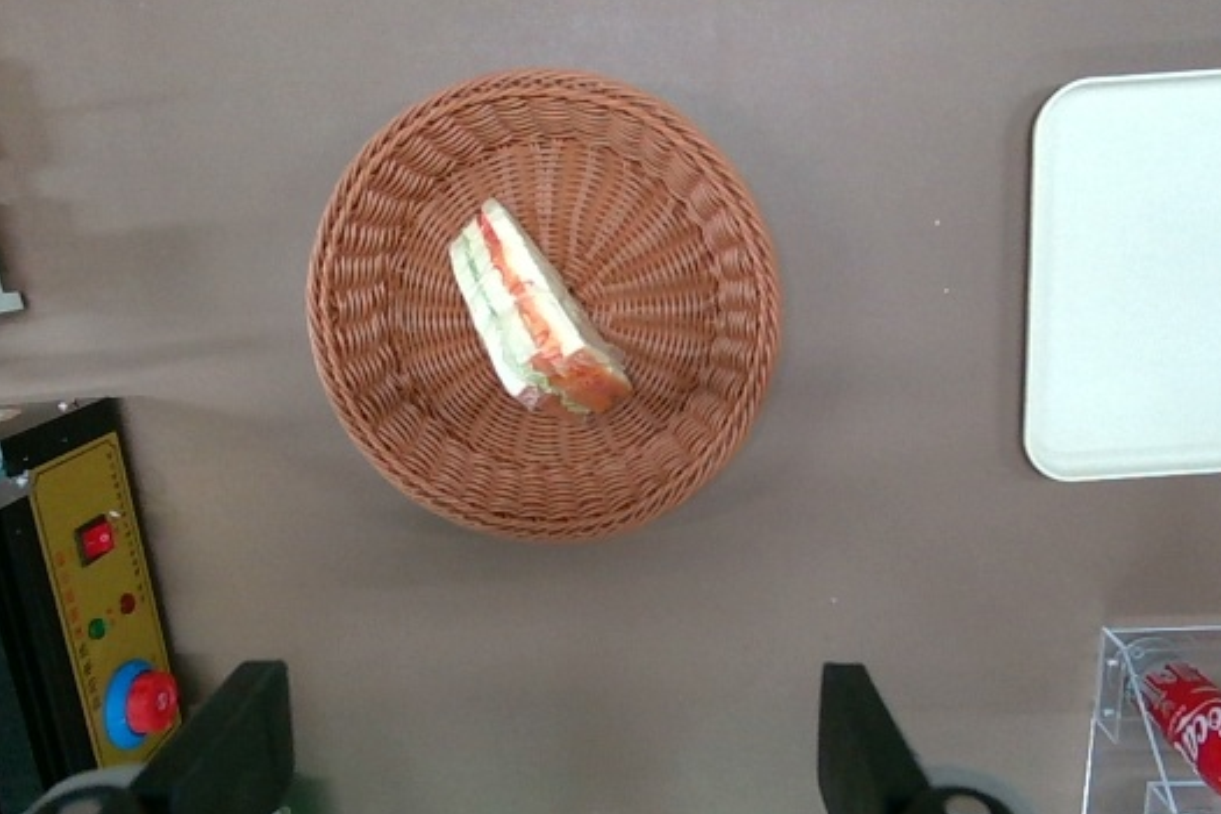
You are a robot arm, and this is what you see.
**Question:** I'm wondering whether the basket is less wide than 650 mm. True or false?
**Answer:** True.

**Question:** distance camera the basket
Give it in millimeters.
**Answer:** 567 mm.

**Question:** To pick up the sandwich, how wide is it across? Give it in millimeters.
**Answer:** 56 mm.

